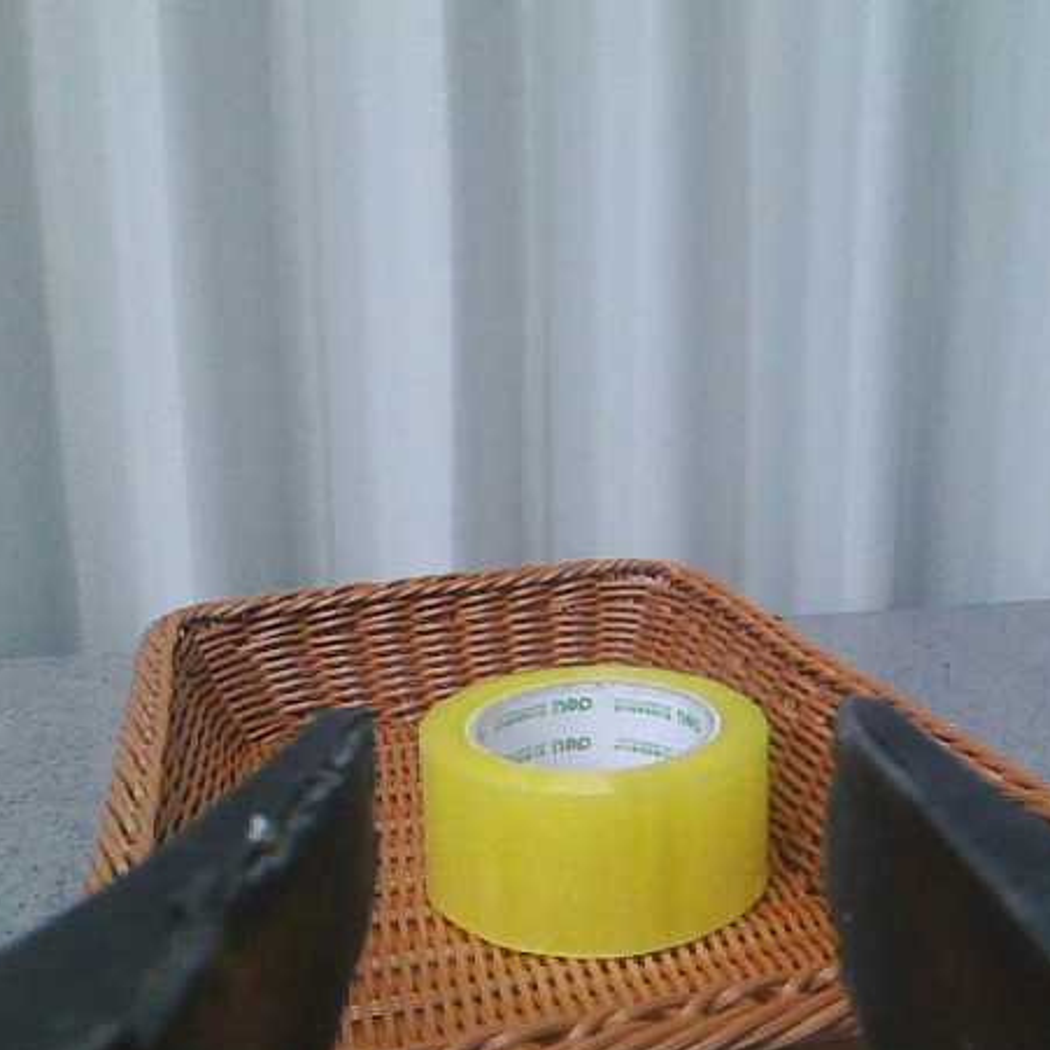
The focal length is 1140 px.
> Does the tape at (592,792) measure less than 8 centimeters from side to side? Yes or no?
No.
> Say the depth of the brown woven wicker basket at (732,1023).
21.5 centimeters.
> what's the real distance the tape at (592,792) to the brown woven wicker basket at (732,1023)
11.0 centimeters.
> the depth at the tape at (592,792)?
32.0 centimeters.
